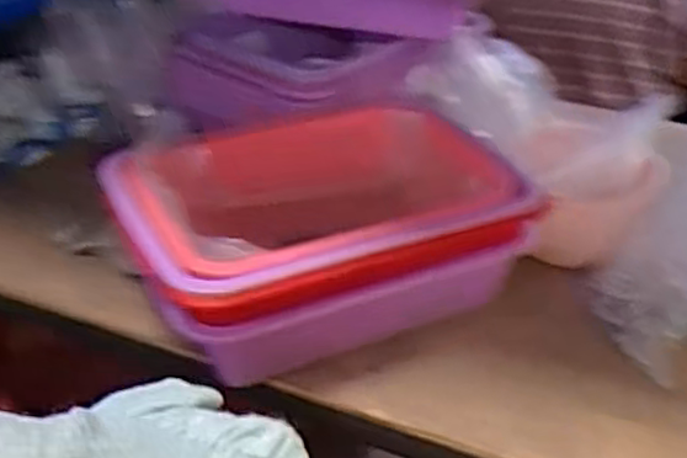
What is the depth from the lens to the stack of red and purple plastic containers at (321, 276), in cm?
69.6
